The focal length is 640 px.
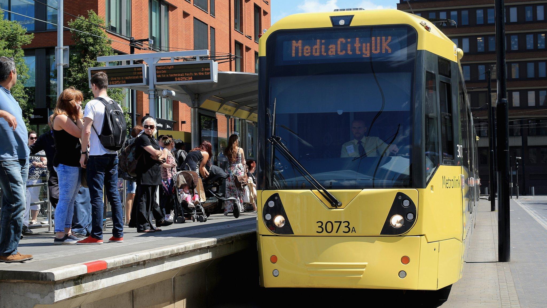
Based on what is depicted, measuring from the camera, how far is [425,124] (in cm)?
671

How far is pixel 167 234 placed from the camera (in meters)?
8.05

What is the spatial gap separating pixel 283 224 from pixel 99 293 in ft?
7.17

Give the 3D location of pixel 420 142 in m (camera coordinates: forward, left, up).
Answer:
(6.61, -1.52, 0.12)

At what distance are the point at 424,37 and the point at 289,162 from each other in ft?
6.47

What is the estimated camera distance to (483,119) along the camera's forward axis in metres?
78.9

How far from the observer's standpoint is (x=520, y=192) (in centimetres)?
7956

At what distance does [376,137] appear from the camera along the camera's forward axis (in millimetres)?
6715

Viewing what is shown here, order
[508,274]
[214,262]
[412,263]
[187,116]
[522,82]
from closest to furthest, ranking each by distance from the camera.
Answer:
[412,263] < [214,262] < [508,274] < [187,116] < [522,82]

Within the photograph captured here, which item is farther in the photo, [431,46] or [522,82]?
[522,82]

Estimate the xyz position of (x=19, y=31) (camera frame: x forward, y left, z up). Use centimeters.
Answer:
(2581, 1027, 494)

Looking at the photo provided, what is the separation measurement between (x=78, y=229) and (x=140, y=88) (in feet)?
23.3

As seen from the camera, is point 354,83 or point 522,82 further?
point 522,82

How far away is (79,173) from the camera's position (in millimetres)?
7328

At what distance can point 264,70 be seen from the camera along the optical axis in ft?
23.2

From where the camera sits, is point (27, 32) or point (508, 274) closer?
point (508, 274)

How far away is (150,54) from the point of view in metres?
14.2

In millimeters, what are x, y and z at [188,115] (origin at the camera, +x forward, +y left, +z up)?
(37969, 5035, 2307)

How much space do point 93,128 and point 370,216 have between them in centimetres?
317

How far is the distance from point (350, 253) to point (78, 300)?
2759mm

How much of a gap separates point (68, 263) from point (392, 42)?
13.3 feet

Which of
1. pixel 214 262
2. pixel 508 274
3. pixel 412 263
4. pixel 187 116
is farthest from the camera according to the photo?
pixel 187 116

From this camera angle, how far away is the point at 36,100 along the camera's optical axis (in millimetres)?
31188
